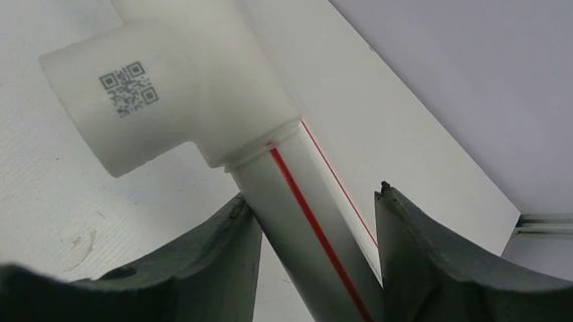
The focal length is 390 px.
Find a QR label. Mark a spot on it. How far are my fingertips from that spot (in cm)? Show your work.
Where the fingertips would meet: at (319, 197), depth ≈ 14.9 cm
QR label: at (128, 86), depth ≈ 9.6 cm
Ahead = object depth − fingertip depth = 9.6 − 14.9 = -5.3 cm
Right of the fingertips ≈ -4.7 cm
Down from the fingertips ≈ -3.4 cm
Straight-line distance = √(ahead² + right² + down²) = √((-5.3)² + (-4.7)² + (-3.4)²) = 7.9 cm
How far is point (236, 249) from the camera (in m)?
0.098
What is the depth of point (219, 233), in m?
0.096
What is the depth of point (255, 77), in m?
0.111
